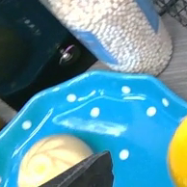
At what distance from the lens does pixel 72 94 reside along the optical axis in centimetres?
36.2

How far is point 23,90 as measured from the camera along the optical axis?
1.211 feet

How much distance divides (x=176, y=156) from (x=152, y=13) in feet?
0.666

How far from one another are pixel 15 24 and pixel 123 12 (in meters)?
0.087

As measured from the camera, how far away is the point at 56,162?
31.0 cm

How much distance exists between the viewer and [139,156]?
1.056 feet

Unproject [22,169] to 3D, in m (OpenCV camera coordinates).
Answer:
(-0.049, 0.055, 0.324)

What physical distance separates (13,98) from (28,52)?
4.6cm

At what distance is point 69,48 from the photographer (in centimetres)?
35.4

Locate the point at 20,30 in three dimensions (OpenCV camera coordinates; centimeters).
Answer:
(-4.9, -4.5, 33.2)

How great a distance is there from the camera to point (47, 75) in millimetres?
368

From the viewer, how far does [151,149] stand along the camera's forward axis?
0.320 meters

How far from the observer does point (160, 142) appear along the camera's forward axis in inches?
12.52

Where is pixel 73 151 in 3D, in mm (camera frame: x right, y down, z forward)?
(-13, 43, 316)

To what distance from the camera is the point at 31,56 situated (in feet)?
1.149
